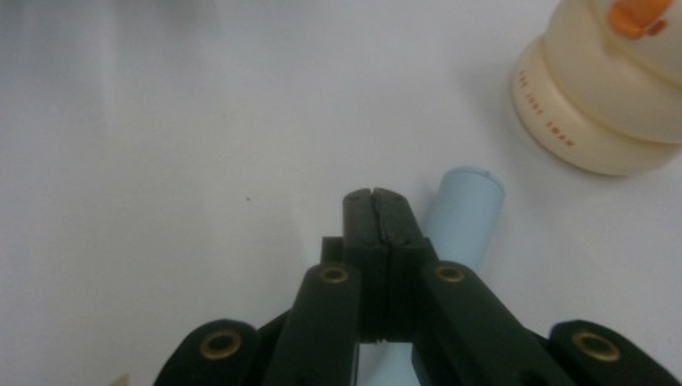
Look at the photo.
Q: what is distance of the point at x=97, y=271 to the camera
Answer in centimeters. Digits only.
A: 15.0
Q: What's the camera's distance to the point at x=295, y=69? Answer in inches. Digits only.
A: 8.4
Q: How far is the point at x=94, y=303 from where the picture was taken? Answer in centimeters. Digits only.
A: 14.5
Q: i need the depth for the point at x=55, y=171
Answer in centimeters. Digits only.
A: 16.6
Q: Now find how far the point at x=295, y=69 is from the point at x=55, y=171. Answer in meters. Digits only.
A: 0.135
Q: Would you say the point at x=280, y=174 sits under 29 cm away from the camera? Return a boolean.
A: true
